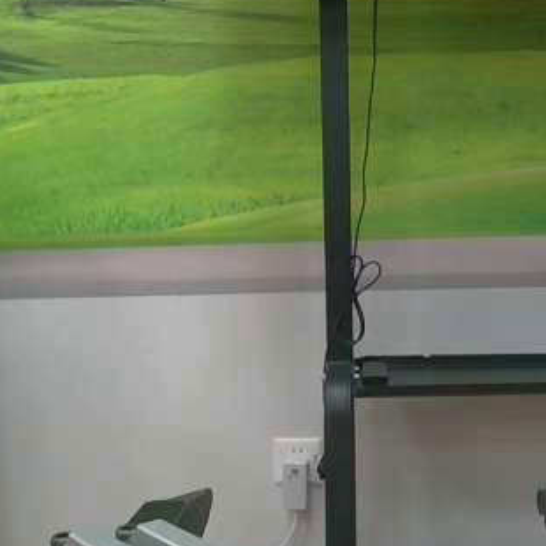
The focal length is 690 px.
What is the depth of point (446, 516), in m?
1.226
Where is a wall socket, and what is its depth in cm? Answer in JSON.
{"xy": [298, 455], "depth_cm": 121.7}
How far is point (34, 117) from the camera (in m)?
1.180
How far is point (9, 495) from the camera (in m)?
1.281
